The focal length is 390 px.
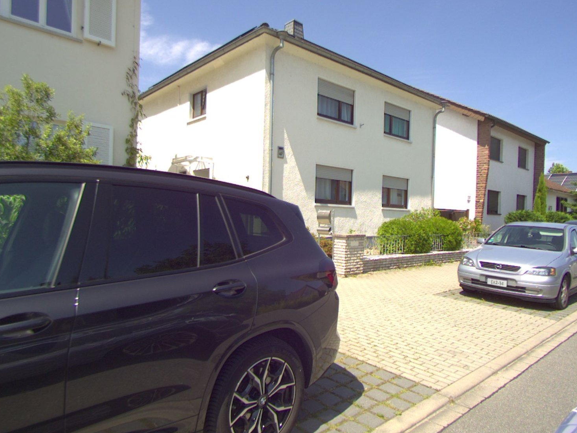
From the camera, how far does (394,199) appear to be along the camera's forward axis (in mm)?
16709

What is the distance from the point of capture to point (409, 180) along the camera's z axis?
16.7 m

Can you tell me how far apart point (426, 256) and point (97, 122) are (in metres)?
9.30

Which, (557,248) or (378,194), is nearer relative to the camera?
(557,248)

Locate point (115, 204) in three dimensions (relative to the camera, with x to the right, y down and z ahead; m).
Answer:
(-0.85, -0.05, 1.87)

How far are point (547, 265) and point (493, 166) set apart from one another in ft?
57.1

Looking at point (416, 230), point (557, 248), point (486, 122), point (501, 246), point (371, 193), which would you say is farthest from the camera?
point (486, 122)

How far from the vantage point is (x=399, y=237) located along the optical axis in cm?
1124

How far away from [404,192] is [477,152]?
267 inches

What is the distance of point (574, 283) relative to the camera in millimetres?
7111

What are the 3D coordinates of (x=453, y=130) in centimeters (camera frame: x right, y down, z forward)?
(907, -458, 2196)

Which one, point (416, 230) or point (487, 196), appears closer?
point (416, 230)

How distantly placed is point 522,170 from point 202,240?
27.7m

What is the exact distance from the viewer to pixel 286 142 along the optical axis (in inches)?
471

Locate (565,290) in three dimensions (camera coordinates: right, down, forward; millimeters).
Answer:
(4653, 1206, 6773)

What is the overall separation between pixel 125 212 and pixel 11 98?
15.1ft

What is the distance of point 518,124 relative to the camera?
22.6 metres

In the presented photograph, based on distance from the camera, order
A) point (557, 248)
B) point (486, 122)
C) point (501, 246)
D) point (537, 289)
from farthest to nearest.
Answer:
point (486, 122)
point (557, 248)
point (501, 246)
point (537, 289)

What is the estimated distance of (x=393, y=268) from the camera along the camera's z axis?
34.4 feet

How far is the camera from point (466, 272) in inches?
291

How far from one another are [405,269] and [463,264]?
9.72 feet

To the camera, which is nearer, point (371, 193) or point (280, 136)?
point (280, 136)

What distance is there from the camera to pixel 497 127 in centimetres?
2230
